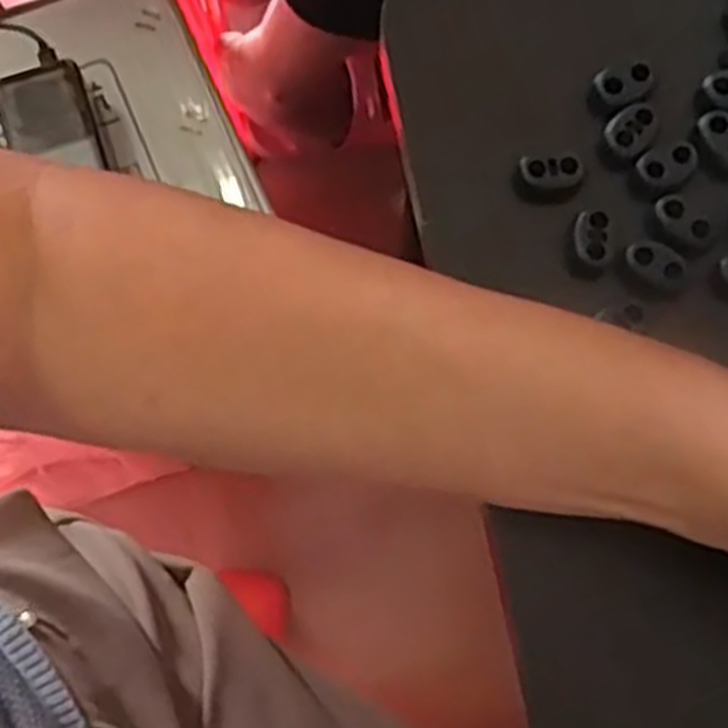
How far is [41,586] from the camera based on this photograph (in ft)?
1.37

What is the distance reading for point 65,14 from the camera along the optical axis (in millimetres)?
675

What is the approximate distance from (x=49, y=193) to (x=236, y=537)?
1.00m

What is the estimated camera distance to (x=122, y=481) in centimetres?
96.9

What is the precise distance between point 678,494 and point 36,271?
173mm

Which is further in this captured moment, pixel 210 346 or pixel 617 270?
pixel 617 270

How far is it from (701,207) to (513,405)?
0.12 meters

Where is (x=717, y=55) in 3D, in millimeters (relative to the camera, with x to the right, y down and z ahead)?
(118, -103, 337)

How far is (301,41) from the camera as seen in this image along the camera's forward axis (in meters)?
0.94

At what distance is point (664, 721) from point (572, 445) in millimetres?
134

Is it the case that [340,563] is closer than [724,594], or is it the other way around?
[724,594]

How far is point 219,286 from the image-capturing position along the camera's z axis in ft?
0.85

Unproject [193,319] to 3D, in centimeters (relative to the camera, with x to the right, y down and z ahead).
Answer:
(-4.4, -1.1, 25.9)

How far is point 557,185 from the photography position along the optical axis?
12.68 inches

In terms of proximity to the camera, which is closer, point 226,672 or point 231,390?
point 231,390

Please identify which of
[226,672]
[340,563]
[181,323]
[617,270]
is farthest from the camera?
[340,563]

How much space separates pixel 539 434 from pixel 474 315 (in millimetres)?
35

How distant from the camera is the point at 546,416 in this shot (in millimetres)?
248

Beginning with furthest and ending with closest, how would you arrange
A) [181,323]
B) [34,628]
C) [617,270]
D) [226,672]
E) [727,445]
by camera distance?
[226,672] > [34,628] > [617,270] > [181,323] > [727,445]

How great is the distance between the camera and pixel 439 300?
26.4cm

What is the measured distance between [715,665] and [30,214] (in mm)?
254

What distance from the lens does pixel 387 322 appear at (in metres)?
0.26

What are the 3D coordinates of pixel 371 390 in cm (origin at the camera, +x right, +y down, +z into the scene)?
(0.2, 0.7, 25.7)
